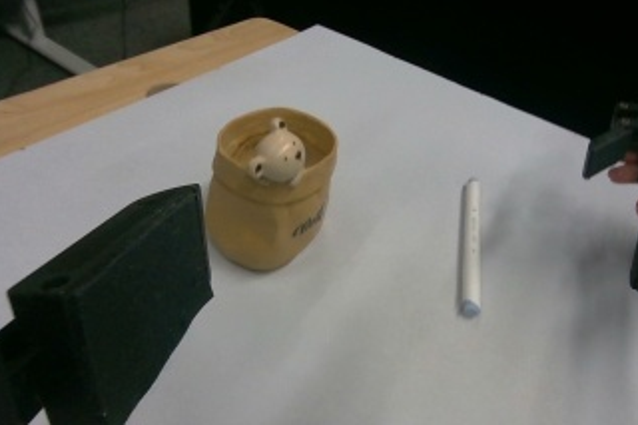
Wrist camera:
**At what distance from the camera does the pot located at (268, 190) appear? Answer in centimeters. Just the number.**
24.2

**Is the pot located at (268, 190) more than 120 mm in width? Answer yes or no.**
No.

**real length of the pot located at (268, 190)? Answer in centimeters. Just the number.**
10.9

